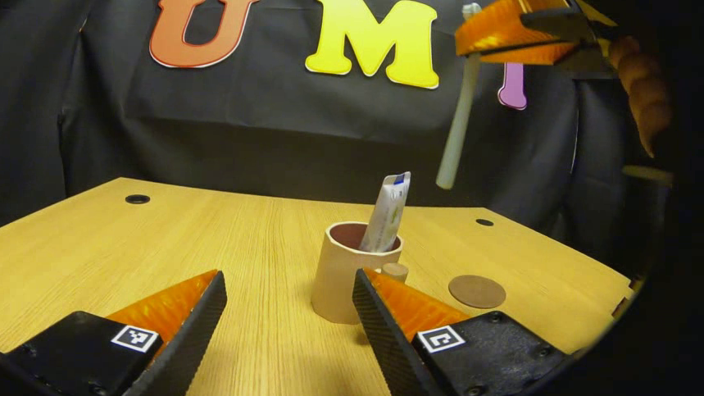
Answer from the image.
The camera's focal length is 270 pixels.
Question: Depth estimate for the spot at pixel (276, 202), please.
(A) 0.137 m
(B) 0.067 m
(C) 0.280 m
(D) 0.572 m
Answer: D

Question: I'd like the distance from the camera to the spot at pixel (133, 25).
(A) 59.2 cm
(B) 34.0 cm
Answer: B

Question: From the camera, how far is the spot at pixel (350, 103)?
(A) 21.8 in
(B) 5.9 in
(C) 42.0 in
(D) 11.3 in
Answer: A

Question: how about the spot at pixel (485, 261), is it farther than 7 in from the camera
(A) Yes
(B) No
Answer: A

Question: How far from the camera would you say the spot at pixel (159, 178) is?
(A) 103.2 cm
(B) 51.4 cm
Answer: B

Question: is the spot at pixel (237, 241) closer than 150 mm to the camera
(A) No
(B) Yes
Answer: A

